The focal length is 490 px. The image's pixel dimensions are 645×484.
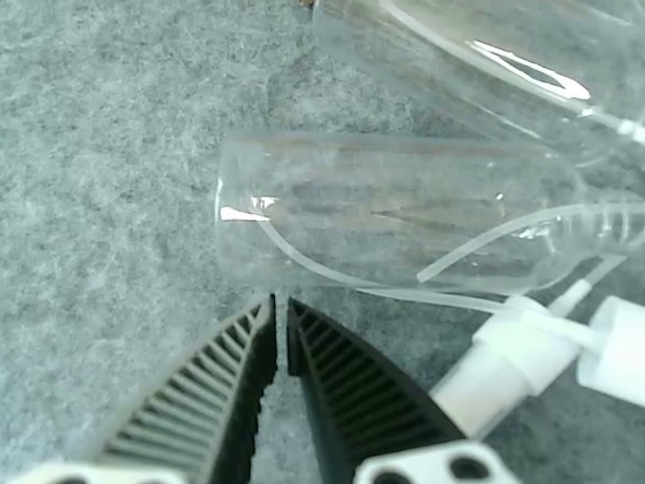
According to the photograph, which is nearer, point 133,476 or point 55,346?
point 133,476

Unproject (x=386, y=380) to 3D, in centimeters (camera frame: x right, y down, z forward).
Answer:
(1.3, 2.9, 10.1)

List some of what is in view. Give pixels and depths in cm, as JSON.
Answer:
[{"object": "bottles", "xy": [392, 210], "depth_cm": 15.6}]

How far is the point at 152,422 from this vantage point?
0.290 ft

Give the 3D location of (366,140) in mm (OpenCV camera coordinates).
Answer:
(15, -34, 166)

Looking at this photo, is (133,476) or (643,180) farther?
(643,180)

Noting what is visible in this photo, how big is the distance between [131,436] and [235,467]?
0.77 inches

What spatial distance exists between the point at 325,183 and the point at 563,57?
0.084m

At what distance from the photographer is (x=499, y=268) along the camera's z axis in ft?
0.500

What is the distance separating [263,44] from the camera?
180 millimetres

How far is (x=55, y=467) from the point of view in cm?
7.4

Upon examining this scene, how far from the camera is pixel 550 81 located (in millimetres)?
155

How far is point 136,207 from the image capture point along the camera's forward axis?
0.176m

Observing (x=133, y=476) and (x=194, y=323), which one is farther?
(x=194, y=323)

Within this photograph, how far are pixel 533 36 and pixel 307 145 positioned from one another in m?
0.080

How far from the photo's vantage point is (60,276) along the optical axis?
0.576ft

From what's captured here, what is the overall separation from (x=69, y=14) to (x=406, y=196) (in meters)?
0.152

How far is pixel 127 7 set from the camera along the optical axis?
0.193 metres
